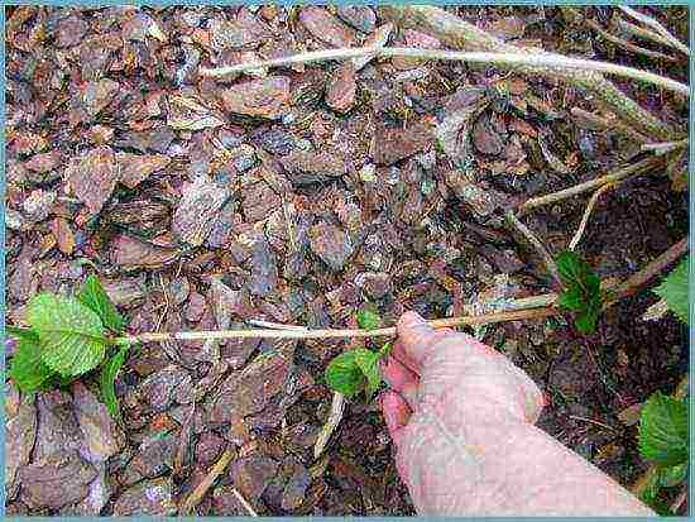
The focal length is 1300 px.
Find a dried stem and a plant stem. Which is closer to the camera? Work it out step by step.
Dried stem: at (345, 333), depth ≈ 87.7 cm
Plant stem: at (461, 58), depth ≈ 78.1 cm
Depths: 78.1 < 87.7
Closer: plant stem
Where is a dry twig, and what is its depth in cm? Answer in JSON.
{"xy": [593, 183], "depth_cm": 94.4}
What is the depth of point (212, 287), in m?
0.935
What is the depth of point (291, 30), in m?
0.992
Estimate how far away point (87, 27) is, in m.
0.974
